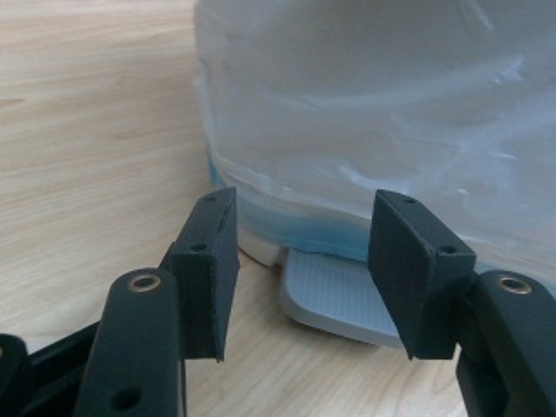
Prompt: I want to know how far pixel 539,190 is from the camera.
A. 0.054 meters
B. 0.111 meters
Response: B

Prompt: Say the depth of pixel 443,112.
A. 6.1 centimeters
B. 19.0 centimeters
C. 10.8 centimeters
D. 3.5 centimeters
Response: C

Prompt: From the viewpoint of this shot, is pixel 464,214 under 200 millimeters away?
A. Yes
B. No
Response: A

